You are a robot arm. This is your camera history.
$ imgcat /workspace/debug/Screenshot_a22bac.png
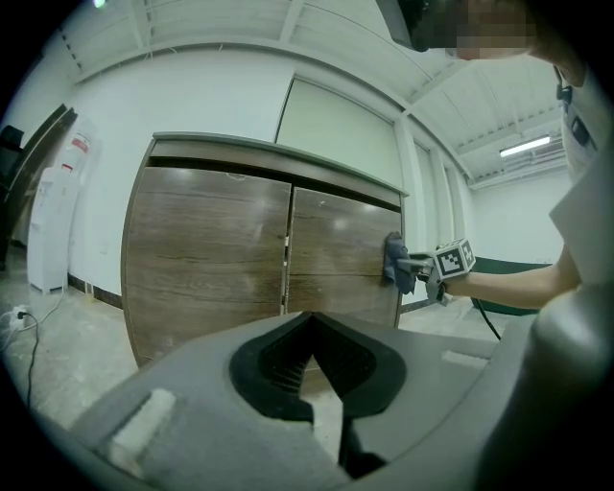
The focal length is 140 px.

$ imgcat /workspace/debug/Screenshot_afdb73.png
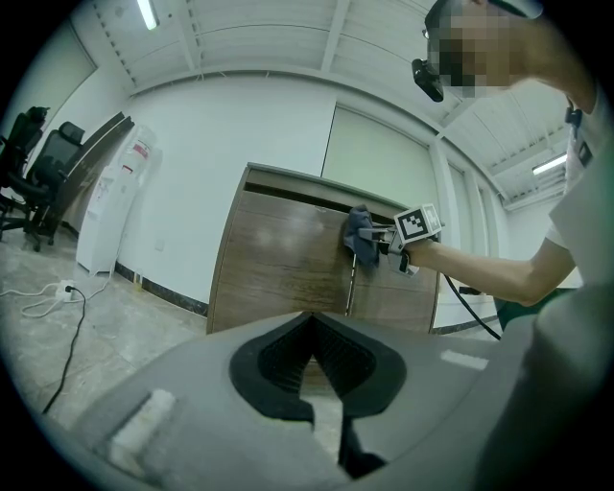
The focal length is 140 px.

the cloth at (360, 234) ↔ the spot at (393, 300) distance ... 249 mm
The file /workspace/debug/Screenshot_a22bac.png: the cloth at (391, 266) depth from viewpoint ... 392 mm
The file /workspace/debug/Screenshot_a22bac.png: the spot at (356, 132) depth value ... 1285 mm
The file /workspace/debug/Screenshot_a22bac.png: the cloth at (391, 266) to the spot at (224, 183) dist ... 488 mm
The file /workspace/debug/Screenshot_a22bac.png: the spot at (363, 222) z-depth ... 377 mm
